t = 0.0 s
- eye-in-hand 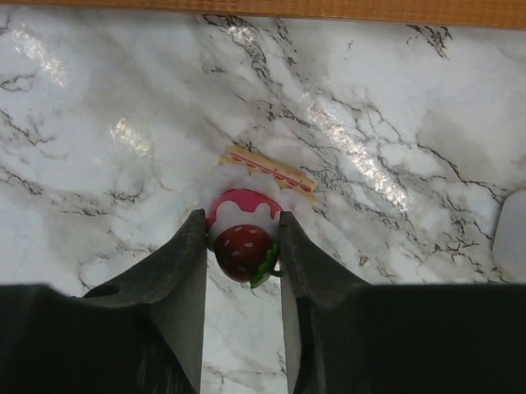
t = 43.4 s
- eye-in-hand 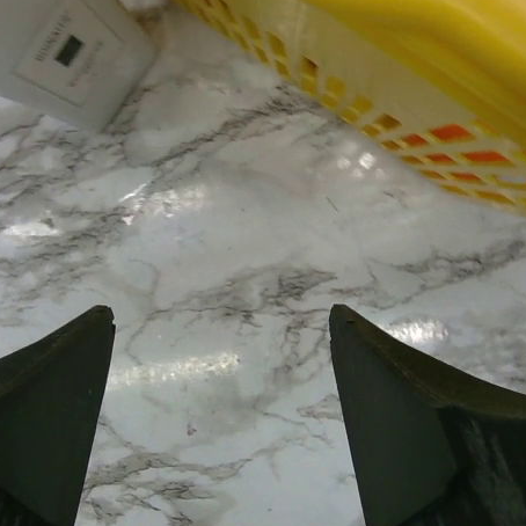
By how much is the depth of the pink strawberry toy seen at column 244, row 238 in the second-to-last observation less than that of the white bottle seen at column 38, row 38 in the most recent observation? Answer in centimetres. 6.9
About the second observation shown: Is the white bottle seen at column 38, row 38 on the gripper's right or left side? left
